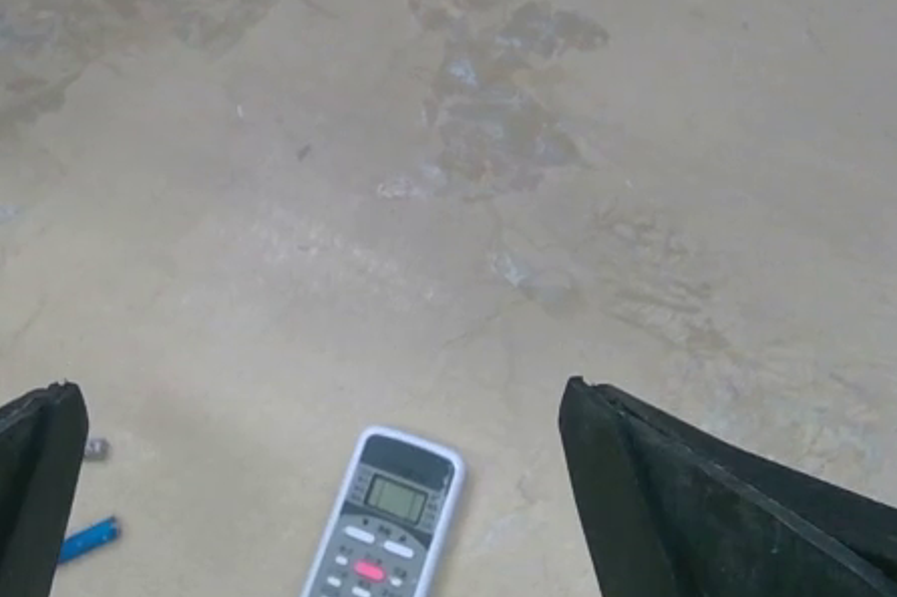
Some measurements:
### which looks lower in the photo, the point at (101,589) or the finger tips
the point at (101,589)

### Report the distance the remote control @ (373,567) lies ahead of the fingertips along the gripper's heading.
7 cm

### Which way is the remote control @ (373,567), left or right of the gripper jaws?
right

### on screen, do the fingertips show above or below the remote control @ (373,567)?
above

